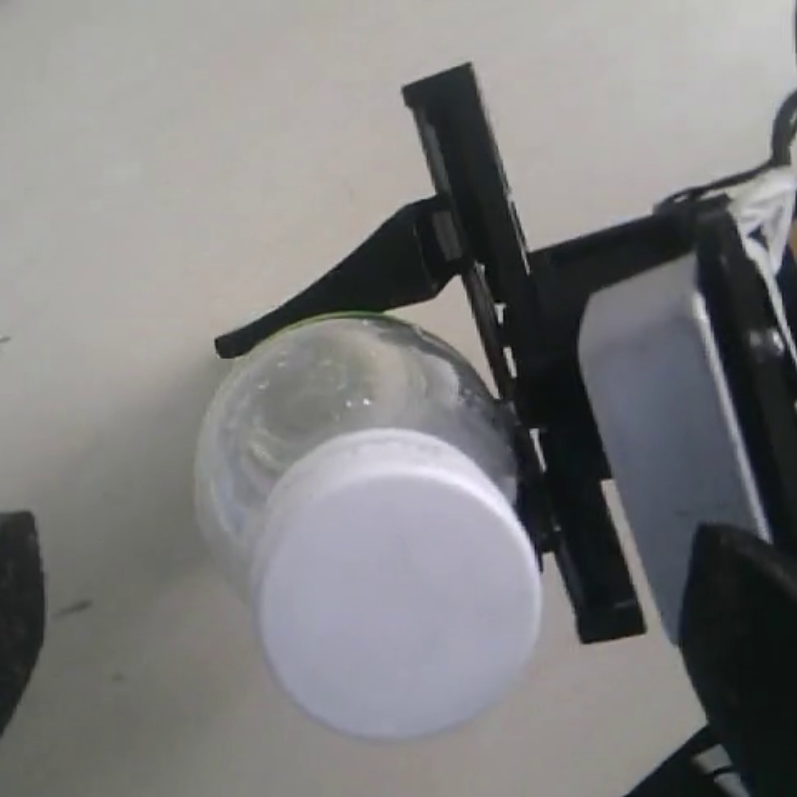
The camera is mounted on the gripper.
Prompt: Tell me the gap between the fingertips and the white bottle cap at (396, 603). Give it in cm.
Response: 2 centimetres

